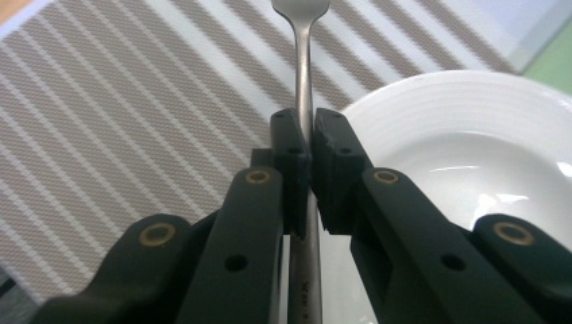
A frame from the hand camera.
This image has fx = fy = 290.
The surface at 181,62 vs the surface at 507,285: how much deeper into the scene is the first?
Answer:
0.119 m
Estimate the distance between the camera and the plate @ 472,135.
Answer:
0.149 m
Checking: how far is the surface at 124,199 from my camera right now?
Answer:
0.154 m
